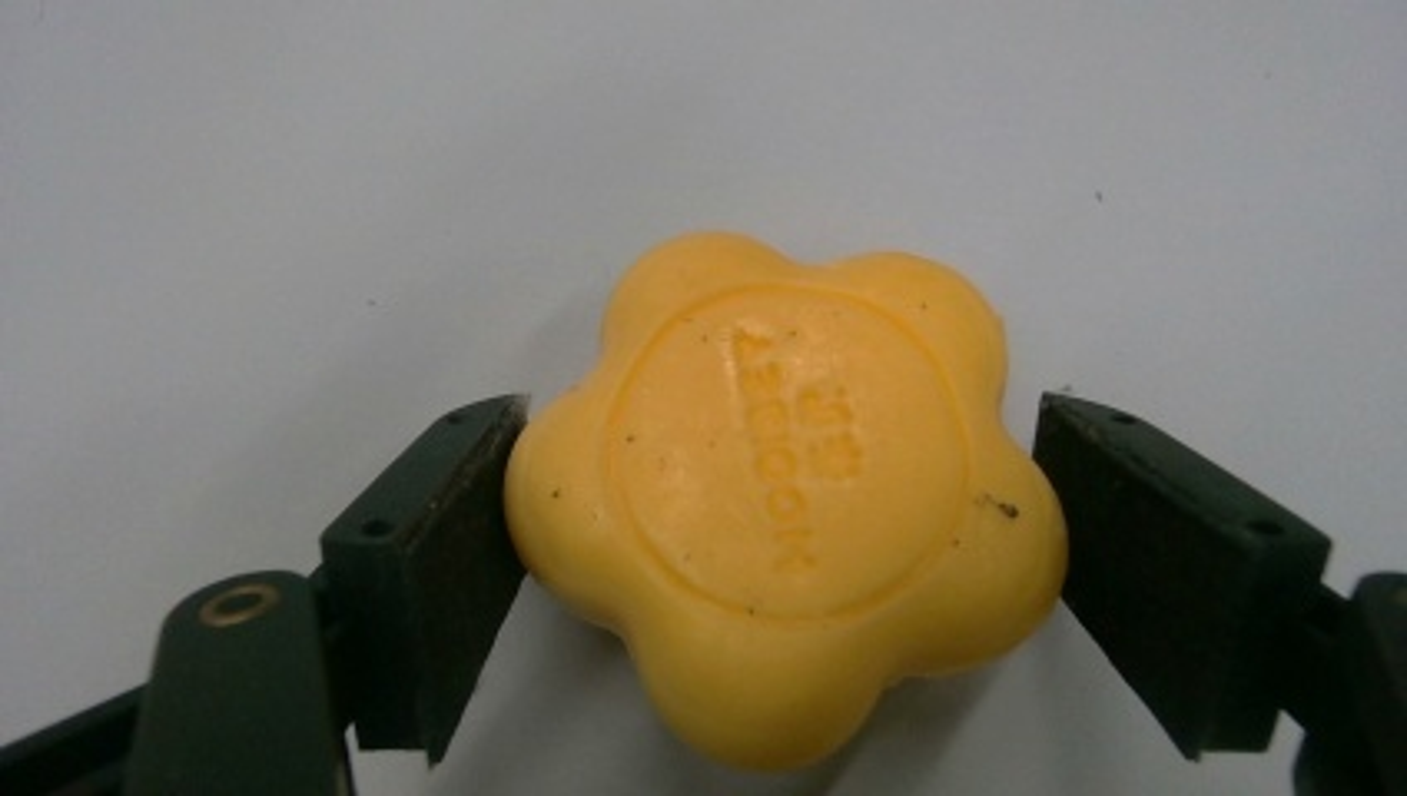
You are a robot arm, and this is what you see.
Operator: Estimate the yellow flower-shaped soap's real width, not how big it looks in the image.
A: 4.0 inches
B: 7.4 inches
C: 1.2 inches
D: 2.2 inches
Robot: D
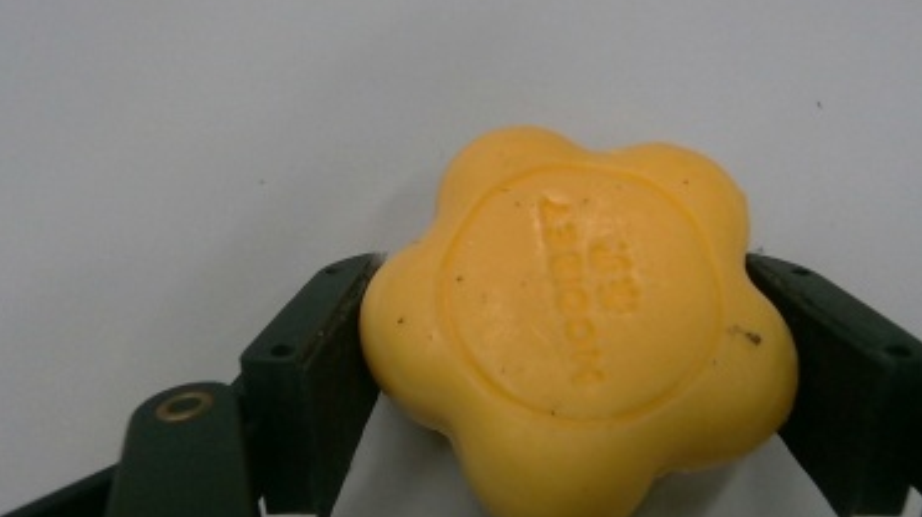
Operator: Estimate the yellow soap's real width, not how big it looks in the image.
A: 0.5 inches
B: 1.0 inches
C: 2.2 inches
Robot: C
